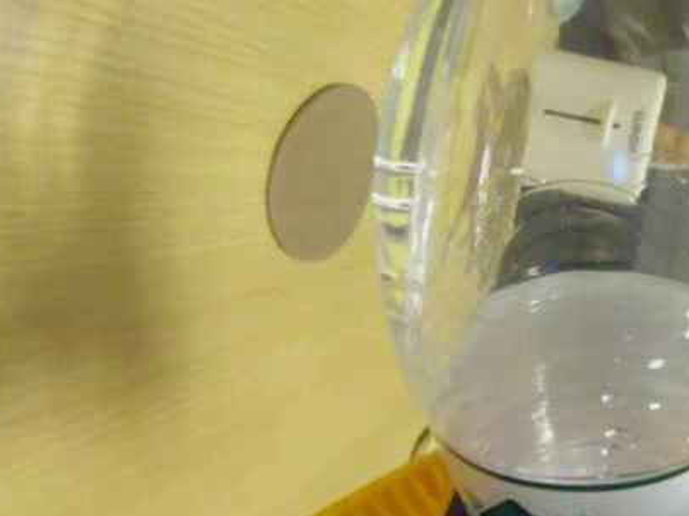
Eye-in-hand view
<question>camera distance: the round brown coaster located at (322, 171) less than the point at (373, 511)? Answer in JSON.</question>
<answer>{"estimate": false}</answer>
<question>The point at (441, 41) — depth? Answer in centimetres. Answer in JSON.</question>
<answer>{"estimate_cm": 7.1}</answer>
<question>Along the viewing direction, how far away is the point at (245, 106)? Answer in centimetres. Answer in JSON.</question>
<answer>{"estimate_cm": 26.3}</answer>
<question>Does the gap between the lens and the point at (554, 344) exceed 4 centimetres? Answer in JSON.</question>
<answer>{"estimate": true}</answer>
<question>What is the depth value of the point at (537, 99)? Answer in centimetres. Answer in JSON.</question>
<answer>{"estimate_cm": 6.3}</answer>
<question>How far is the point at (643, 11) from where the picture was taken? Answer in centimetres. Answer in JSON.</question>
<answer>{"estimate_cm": 5.7}</answer>
